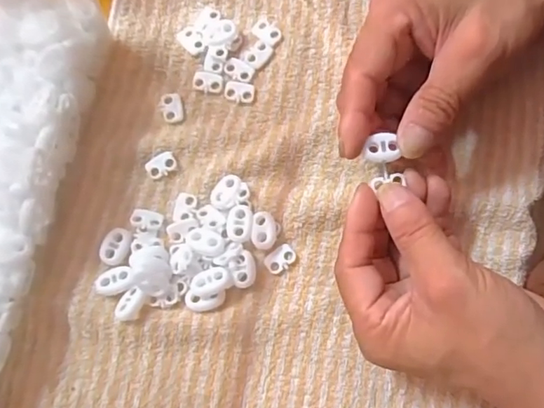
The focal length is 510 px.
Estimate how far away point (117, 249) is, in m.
0.298
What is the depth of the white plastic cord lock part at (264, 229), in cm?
30.1
